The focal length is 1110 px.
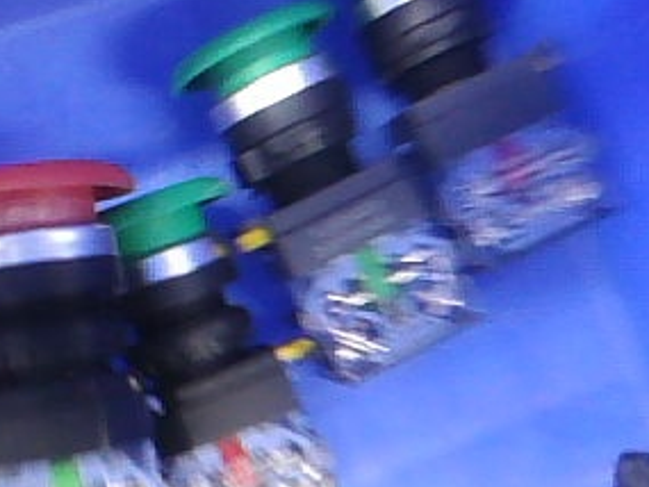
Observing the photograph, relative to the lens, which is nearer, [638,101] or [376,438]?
[638,101]

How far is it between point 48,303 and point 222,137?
0.194 ft

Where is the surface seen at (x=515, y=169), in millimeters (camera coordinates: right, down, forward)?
(40, -16, 240)

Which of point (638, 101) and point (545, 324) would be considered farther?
point (545, 324)

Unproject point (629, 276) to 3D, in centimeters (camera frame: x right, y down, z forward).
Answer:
(7.0, 0.8, 26.1)

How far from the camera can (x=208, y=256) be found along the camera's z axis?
22.6 cm

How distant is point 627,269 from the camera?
261mm

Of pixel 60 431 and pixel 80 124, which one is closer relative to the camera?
pixel 60 431

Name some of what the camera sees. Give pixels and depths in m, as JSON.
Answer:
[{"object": "green button", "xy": [171, 221], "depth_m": 0.223}]

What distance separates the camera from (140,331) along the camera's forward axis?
22.5 cm

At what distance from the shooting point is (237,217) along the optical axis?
25.3 cm

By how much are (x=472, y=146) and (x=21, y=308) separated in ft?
0.329

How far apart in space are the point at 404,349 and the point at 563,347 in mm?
51

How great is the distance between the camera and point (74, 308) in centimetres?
19.9

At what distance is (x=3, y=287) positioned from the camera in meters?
0.194

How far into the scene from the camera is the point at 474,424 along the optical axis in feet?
0.851

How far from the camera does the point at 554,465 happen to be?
26.1 centimetres

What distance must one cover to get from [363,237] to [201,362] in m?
0.042
